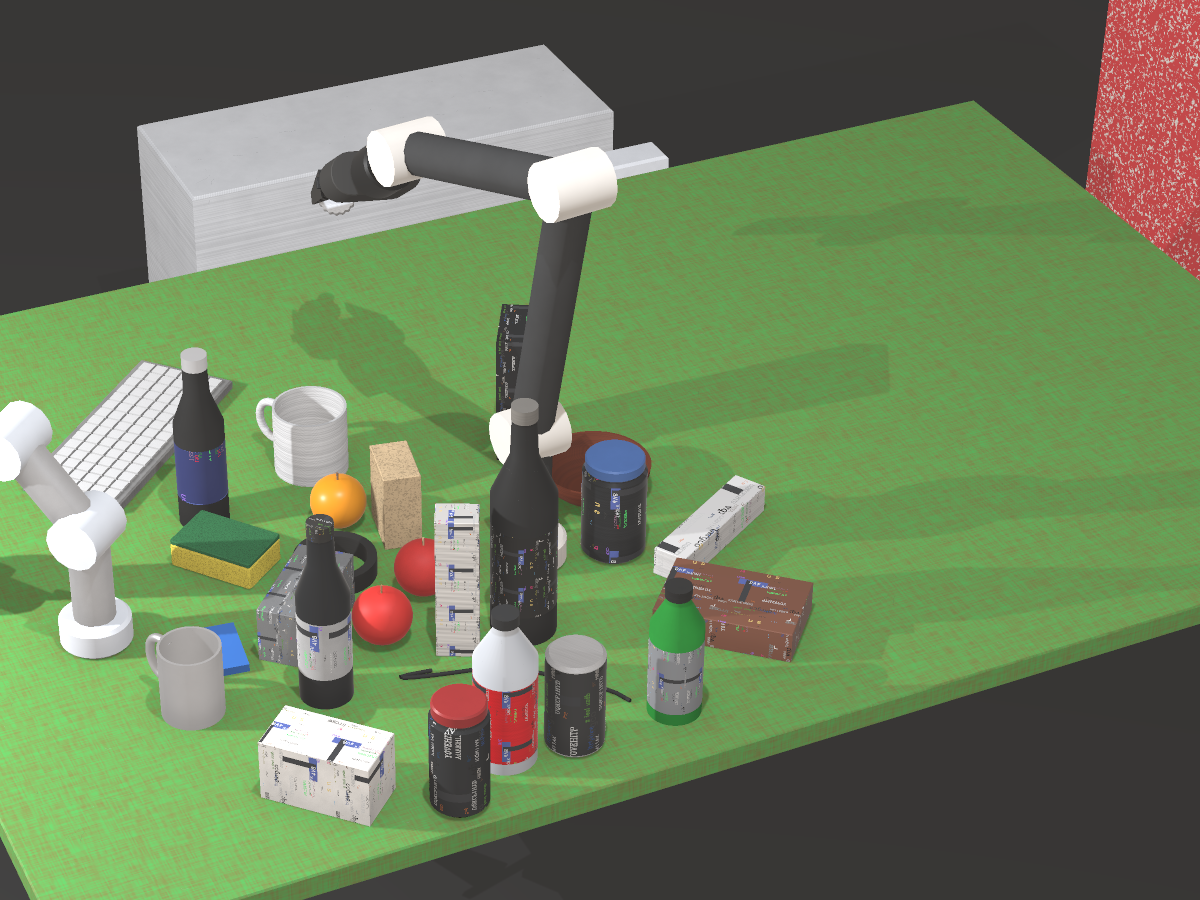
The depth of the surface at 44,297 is 5.58 m.
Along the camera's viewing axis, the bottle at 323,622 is 3.21 m out.
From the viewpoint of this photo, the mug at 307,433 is 3.59 m away.
